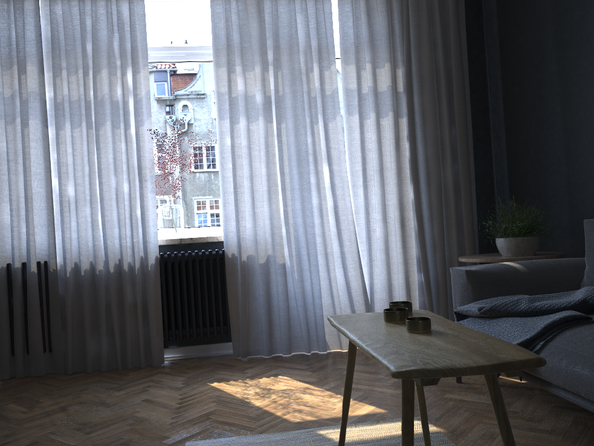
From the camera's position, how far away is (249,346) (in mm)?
3635

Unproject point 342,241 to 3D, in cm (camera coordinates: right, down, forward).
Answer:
(31, 13, 366)

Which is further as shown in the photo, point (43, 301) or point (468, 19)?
point (468, 19)

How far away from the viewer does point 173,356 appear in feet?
12.2

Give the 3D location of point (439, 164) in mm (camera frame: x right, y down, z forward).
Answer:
(1005, -410, 3797)

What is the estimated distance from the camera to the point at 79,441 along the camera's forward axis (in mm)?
2252

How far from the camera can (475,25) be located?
13.4 feet

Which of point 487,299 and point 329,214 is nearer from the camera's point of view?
point 487,299

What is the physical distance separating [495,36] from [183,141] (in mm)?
2432

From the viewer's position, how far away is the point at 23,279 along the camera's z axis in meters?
3.48

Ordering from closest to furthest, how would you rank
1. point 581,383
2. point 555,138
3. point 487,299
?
point 581,383
point 487,299
point 555,138

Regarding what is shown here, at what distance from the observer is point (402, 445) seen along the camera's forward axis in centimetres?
111

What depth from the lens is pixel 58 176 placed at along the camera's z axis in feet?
11.4

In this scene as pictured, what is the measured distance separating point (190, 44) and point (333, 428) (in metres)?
2.99

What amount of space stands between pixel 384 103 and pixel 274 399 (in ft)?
7.11

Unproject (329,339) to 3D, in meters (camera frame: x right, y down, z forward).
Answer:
(0.22, 0.79, 3.66)

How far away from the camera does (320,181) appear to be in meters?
3.65

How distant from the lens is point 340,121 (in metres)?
3.76

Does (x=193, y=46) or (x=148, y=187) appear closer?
(x=148, y=187)

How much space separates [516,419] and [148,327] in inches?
92.3

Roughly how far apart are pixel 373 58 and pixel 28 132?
2369mm

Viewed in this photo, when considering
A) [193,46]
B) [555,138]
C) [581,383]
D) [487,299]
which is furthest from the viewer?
[193,46]

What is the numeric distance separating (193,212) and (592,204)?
103 inches
